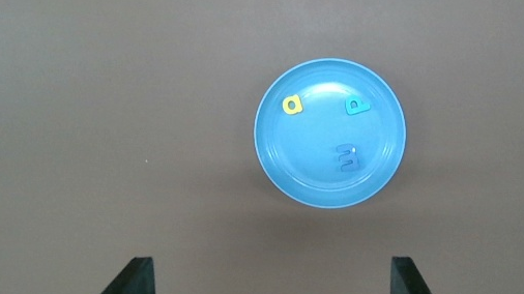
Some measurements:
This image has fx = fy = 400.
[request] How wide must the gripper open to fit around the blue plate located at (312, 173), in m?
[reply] It's about 0.198 meters across.
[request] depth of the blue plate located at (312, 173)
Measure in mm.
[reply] I'd estimate 546 millimeters.
